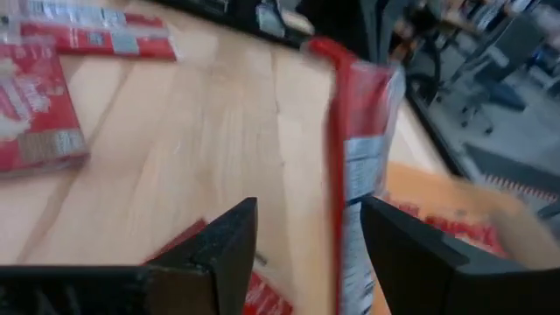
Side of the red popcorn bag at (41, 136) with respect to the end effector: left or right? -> Relative to the end effector, the red popcorn bag at (41, 136) falls on the left.
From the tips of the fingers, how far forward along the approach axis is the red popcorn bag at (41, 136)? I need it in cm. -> Projected onto the approach axis, the distance from the fingertips to the red popcorn bag at (41, 136) comes to 12.0 centimeters.
